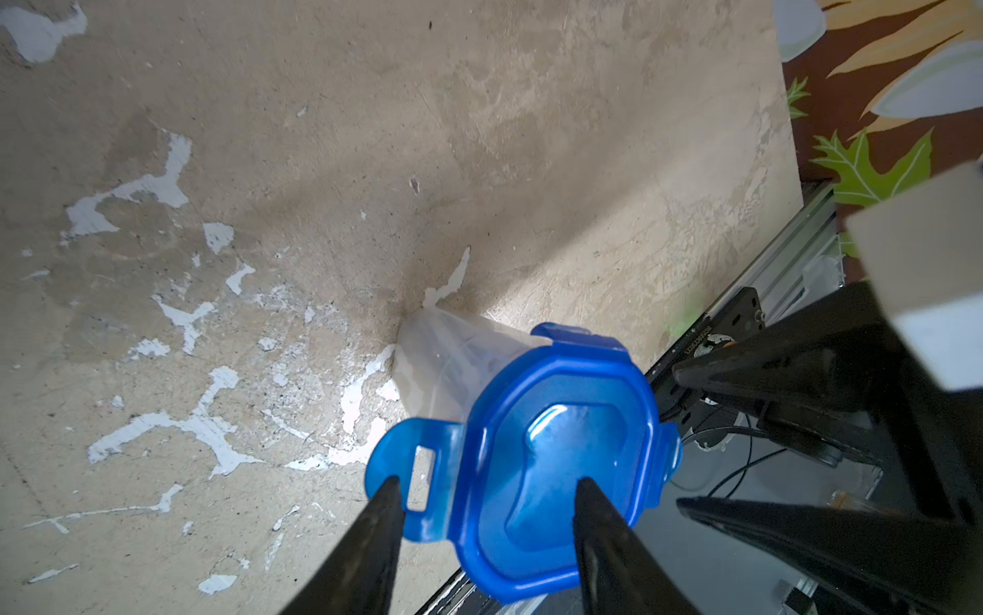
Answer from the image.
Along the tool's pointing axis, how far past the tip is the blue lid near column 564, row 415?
about 2.3 centimetres
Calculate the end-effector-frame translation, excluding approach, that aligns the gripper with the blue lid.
right: 2.5 centimetres, up: 0.7 centimetres
